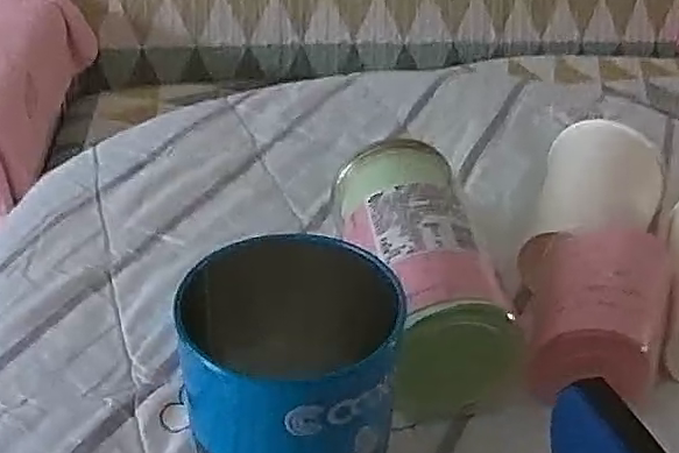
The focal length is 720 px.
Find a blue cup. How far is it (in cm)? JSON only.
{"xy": [290, 327], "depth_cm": 23.5}
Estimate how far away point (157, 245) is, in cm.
39.1
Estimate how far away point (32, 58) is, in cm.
108.9
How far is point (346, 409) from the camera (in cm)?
18.0
